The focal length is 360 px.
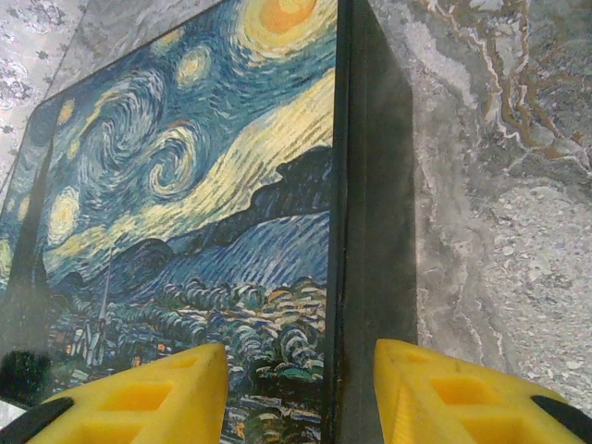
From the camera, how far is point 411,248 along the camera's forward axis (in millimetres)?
170

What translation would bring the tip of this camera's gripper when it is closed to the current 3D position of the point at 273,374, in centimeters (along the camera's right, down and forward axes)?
(-0.7, 0.3, -0.1)

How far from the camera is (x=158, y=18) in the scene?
0.368m

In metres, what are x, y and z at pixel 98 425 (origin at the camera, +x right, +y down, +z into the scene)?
(-0.032, 0.033, 0.058)

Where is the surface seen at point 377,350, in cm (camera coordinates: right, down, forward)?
(2.0, 3.1, 8.8)

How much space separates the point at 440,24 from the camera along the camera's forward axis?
7.56 inches

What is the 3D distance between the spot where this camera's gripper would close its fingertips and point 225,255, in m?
0.039

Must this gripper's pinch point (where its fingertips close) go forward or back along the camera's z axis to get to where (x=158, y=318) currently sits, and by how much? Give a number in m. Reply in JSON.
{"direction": "forward", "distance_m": 0.028}

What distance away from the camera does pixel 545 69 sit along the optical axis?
159 mm

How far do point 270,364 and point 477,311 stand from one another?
9.9cm

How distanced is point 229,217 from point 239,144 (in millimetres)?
25

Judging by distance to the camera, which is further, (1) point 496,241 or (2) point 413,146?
(2) point 413,146

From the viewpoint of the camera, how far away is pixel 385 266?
0.174 metres

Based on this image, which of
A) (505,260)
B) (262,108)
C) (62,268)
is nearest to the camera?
(262,108)

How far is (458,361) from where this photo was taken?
0.076 m

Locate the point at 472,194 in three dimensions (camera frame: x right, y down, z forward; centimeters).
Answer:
(7.9, -1.2, 16.2)

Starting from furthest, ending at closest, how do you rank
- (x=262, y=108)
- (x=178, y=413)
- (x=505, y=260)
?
(x=505, y=260)
(x=262, y=108)
(x=178, y=413)

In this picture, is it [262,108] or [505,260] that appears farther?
[505,260]

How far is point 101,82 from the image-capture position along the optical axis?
0.196 metres

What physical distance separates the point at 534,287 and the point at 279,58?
0.129m

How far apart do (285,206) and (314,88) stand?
37 mm

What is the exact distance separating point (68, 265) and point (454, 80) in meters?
0.207

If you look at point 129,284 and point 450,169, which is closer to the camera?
point 129,284

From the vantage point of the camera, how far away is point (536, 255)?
0.143 m

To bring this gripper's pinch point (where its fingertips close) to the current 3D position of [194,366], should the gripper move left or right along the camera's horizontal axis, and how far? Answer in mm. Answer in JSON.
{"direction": "left", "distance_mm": 23}

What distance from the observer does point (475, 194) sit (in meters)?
0.161

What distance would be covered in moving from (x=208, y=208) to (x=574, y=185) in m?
0.142
